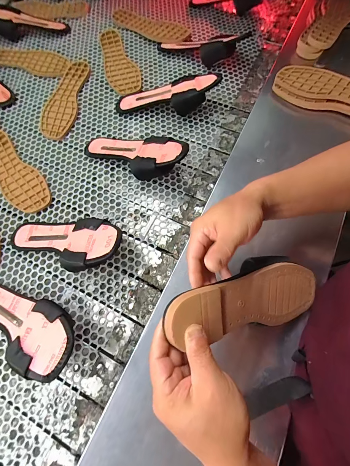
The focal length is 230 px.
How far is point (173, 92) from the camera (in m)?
0.524
